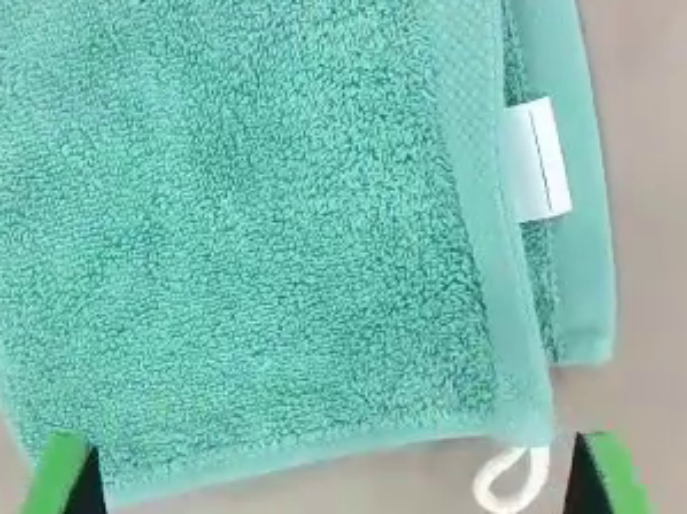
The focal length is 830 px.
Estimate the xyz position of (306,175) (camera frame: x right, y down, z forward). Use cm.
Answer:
(-0.9, -2.0, 20.3)

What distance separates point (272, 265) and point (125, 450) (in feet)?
0.252

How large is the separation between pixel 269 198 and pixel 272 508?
0.108 m

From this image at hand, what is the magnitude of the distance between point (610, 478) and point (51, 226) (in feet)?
0.499

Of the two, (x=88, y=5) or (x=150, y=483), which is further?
(x=150, y=483)

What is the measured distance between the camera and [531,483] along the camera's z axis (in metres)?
0.249

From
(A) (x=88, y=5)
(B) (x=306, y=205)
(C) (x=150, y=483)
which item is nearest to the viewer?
(A) (x=88, y=5)

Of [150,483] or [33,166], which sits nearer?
[33,166]

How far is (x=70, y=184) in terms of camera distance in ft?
0.668

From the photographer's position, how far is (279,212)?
0.207 metres

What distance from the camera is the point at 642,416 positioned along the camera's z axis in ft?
0.778

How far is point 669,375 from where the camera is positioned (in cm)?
23.1

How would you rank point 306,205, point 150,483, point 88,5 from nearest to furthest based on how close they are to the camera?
point 88,5 < point 306,205 < point 150,483

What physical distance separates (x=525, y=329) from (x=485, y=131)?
5.4cm

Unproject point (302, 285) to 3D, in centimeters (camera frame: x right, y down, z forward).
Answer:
(-1.1, 0.7, 21.5)

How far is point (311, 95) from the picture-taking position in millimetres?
195

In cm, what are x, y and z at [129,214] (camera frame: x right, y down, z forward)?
(-5.4, -1.1, 20.7)

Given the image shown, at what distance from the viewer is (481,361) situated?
22.1 cm

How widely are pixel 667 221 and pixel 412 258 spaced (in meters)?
0.070

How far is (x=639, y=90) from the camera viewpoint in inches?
7.82

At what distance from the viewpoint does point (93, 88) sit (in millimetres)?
193

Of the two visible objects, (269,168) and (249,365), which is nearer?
(269,168)

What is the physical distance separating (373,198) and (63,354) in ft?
0.319
